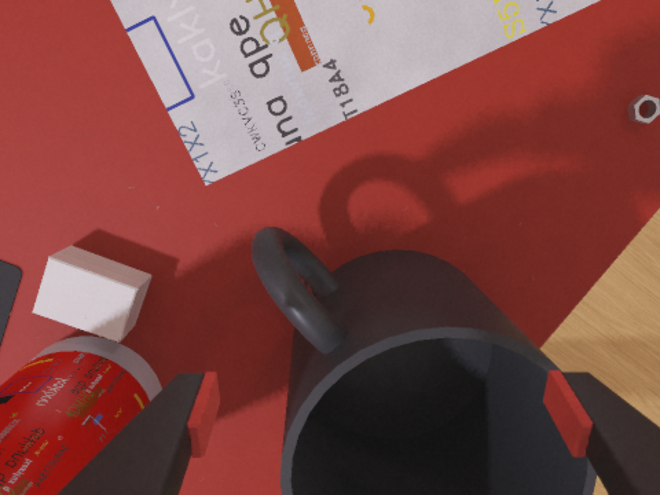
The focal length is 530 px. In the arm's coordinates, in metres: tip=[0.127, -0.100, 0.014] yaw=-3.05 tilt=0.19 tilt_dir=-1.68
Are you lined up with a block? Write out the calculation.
Block: pixel (91, 293)
Where the gripper would land: (371, 346)
Gap right in the picture ≈ -0.099 m
Gap up in the picture ≈ -0.005 m (measured in the arm's xy plane; from this camera angle, the point appears above the landing spot)
Picture right, in the arm's axes = (cos(yaw), sin(yaw)) = (cos(-3.05), sin(-3.05)) = (-0.996, -0.091)
Picture up, in the arm's axes = (-sin(yaw), cos(yaw)) = (0.091, -0.996)
Move = gap right * picture right + gap up * picture up = -0.099 * (-0.996, -0.091) + (-0.005) * (0.091, -0.996) = (0.098, 0.014) m
New position = tip + move = (0.127, -0.100) + (0.098, 0.014) = (0.225, -0.086) m
Distance to move = sqrt(0.098^2 + 0.014^2) = 0.099 m
Lined up (within 0.02 m)? 0.099 >= 0.02, so no
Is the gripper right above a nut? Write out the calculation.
Nut: pixel (651, 113)
Where the gripper would land: (371, 346)
Gap right in the picture ≈ 0.119 m
Gap up in the picture ≈ 0.059 m
Picture right, in the arm's axes = (cos(yaw), sin(yaw)) = (cos(-3.05), sin(-3.05)) = (-0.996, -0.091)
Picture up, in the arm's axes = (-sin(yaw), cos(yaw)) = (0.091, -0.996)
Move = gap right * picture right + gap up * picture up = 0.119 * (-0.996, -0.091) + 0.059 * (0.091, -0.996) = (-0.113, -0.070) m
New position = tip + move = (0.127, -0.100) + (-0.113, -0.070) = (0.014, -0.170) m
Distance to move = sqrt((-0.113)^2 + (-0.070)^2) = 0.133 m
Lined up (within 0.02 m)? 0.133 >= 0.02, so no
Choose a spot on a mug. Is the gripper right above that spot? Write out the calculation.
Mug: pixel (410, 391)
Where the gripper would land: (371, 346)
Gap right in the picture ≈ 0.027 m
Gap up in the picture ≈ -0.058 m
Picture right, in the arm's axes = (cos(yaw), sin(yaw)) = (cos(-3.05), sin(-3.05)) = (-0.996, -0.091)
Picture up, in the arm's axes = (-sin(yaw), cos(yaw)) = (0.091, -0.996)
Move = gap right * picture right + gap up * picture up = 0.027 * (-0.996, -0.091) + (-0.058) * (0.091, -0.996) = (-0.032, 0.055) m
New position = tip + move = (0.127, -0.100) + (-0.032, 0.055) = (0.095, -0.045) m
Distance to move = sqrt((-0.032)^2 + 0.055^2) = 0.064 m
Lined up (within 0.02 m)? 0.064 >= 0.02, so no
